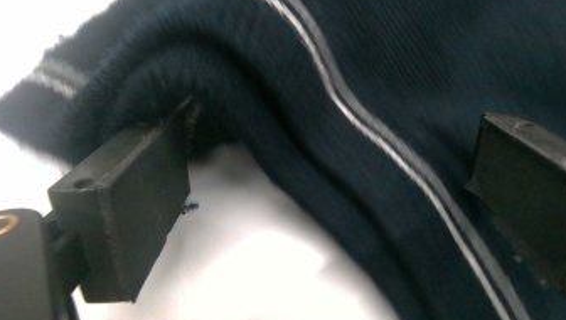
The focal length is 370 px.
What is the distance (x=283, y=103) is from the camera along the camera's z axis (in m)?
0.098

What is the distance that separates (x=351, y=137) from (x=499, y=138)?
3.7 centimetres

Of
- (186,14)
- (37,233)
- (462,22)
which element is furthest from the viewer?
(462,22)

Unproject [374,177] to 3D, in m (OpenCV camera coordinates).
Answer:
(0.026, 0.005, 0.100)

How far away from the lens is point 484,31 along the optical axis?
11.9cm

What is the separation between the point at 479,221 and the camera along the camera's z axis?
3.89 inches

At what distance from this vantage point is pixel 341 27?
0.100m

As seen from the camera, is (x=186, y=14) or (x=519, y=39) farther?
(x=519, y=39)

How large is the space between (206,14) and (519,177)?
8.3cm

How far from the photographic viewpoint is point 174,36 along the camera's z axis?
0.091 meters

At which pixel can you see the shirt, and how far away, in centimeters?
(425, 56), 11.0 centimeters

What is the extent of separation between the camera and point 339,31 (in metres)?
0.100

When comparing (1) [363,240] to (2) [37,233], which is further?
(1) [363,240]

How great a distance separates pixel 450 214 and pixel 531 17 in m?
0.084

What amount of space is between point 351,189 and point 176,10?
0.064 meters

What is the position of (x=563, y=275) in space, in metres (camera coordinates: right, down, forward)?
(0.054, 0.022, 0.066)

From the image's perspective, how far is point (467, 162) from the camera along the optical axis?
0.335 feet

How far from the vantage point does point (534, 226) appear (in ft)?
0.239
